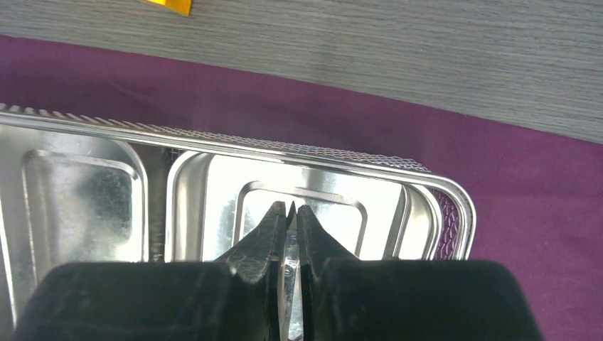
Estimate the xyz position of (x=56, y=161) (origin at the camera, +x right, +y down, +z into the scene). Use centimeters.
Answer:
(-18.2, -1.0, 23.0)

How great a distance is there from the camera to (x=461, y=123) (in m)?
0.20

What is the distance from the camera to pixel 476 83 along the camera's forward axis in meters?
0.20

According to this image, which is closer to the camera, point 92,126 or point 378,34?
point 92,126

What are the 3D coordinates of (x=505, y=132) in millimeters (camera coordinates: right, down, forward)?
(138, -28, 203)

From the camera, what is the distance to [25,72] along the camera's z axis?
22.1cm

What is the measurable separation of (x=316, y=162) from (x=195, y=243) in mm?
131

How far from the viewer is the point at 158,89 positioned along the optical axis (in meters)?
0.22

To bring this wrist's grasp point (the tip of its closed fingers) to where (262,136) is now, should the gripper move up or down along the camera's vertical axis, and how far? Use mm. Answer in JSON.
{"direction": "up", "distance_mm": 45}

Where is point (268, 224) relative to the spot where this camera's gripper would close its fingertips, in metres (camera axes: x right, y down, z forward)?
(-0.008, 0.000, -0.037)

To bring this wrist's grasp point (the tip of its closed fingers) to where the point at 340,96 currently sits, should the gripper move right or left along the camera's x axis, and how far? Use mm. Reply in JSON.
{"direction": "right", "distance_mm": 32}

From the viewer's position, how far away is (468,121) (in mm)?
203

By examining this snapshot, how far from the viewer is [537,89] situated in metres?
0.20

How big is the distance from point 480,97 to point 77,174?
0.29 m

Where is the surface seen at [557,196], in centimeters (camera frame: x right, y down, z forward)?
(18.0, 1.5, 21.1)

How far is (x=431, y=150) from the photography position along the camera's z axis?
0.21 metres

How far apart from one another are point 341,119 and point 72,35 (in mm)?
196

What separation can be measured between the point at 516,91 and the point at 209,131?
0.680 feet

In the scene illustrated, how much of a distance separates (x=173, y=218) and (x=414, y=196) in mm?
165

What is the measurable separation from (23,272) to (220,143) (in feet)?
0.80

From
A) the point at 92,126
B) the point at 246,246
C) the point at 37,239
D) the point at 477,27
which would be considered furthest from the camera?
the point at 37,239

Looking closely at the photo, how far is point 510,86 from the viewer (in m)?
0.20

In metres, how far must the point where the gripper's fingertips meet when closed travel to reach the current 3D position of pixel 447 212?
0.08

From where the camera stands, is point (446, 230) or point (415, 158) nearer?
point (446, 230)

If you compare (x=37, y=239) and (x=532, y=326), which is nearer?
(x=532, y=326)

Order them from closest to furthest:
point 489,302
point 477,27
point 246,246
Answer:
point 489,302 → point 246,246 → point 477,27

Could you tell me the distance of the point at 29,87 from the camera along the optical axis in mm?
223
